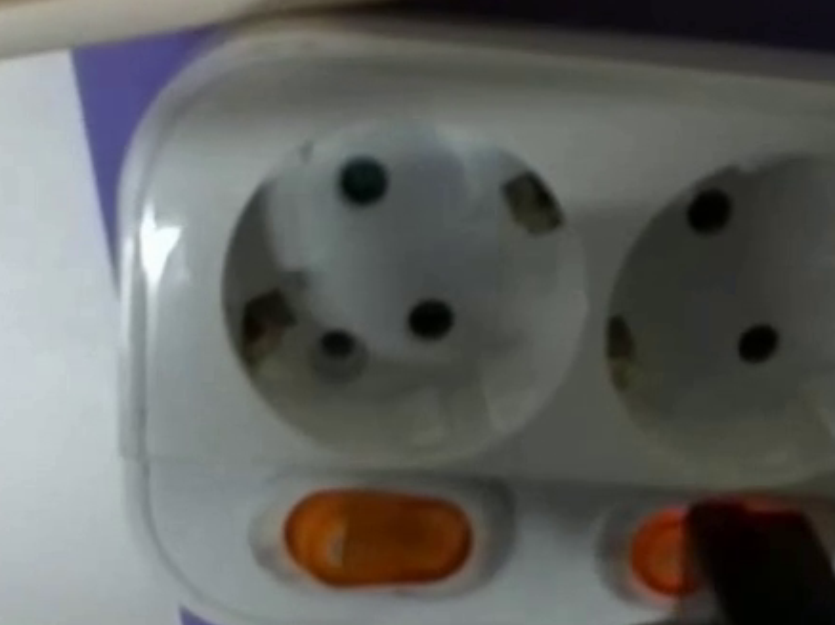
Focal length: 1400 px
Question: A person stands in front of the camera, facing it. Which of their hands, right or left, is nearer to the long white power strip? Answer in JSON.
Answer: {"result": "left"}

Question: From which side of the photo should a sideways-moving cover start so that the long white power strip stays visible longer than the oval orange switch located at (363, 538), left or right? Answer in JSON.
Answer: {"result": "left"}

